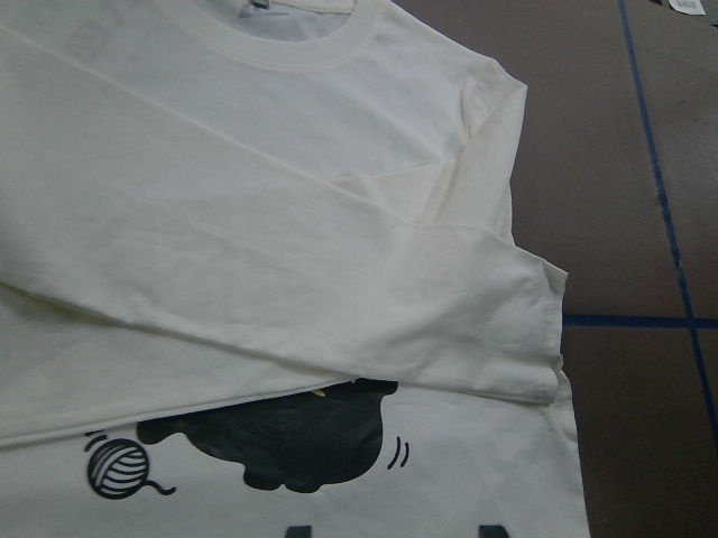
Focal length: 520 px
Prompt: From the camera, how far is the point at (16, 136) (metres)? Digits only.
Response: 0.309

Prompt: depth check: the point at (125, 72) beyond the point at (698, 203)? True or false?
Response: false

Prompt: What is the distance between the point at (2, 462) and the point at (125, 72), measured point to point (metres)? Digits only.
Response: 0.245

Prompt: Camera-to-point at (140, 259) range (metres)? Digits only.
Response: 0.316

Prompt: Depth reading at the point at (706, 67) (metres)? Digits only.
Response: 0.650

